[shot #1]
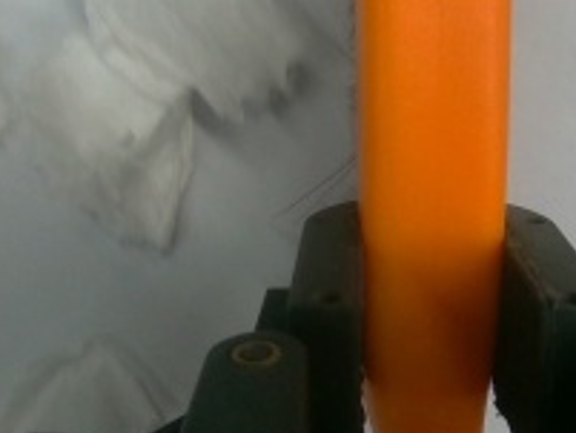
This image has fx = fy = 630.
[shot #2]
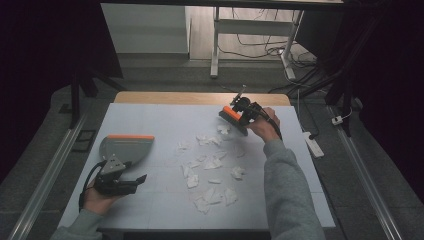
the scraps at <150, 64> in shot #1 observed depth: 14.3 cm
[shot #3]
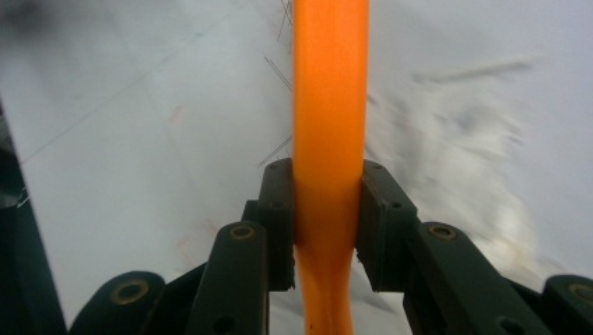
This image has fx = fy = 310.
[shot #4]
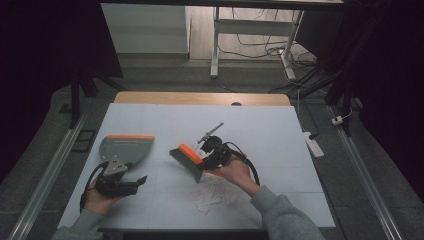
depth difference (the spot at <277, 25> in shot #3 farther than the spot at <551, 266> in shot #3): 6.0 cm
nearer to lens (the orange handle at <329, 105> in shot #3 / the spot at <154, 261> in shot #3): the orange handle at <329, 105> in shot #3
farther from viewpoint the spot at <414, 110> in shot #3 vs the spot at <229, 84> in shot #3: the spot at <229, 84> in shot #3
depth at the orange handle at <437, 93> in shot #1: 8.5 cm
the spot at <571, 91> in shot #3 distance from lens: 14.3 cm
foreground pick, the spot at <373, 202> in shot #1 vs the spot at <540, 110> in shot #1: the spot at <373, 202> in shot #1
